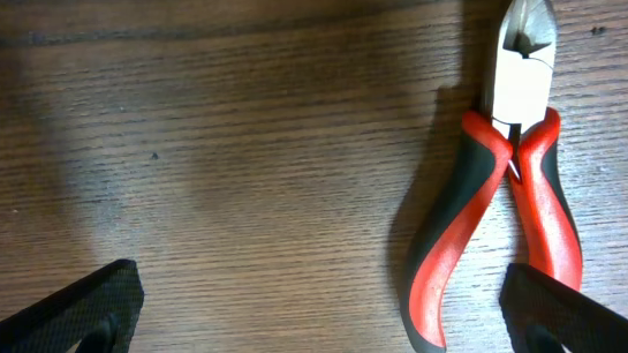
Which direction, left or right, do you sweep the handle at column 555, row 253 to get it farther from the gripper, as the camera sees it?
right
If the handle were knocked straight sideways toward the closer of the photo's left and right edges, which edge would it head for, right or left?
right
